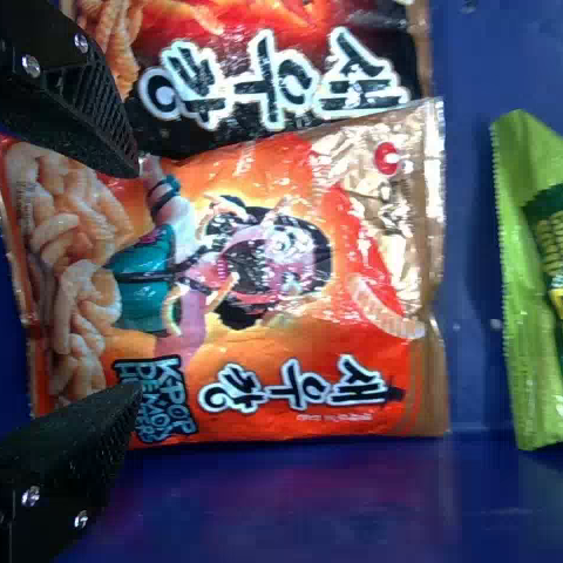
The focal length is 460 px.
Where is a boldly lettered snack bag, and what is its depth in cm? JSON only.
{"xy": [253, 280], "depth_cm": 21.3}
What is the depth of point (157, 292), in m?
0.212
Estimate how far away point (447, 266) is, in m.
0.258
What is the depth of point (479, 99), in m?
0.257
